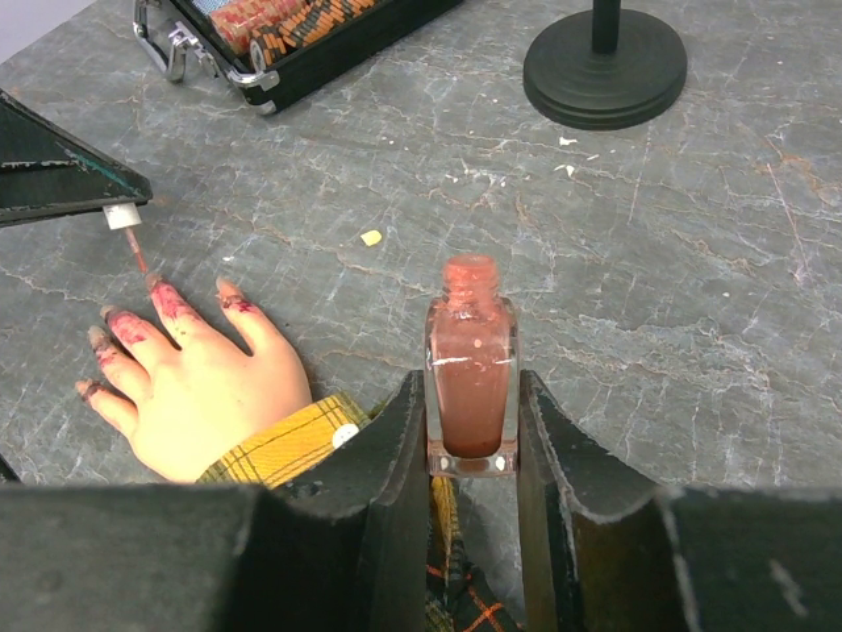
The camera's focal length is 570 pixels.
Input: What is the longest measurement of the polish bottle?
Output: Approx. 0.048 meters
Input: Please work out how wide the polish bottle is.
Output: Approx. 0.020 meters
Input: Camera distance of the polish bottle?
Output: Approx. 0.118 meters
